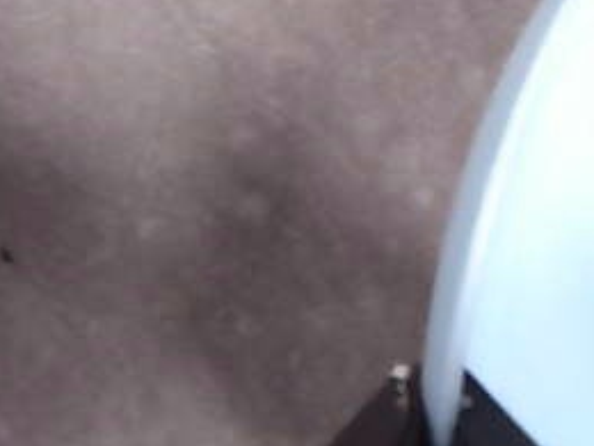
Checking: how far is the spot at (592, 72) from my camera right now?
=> It's 5.9 in away.
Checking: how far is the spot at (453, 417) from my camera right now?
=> It's 4.5 in away.
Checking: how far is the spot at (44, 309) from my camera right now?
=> It's 11.0 in away.
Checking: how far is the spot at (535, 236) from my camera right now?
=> It's 5.8 in away.
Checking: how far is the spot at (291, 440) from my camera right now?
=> It's 11.1 in away.
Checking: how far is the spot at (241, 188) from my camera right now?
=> It's 11.9 in away.
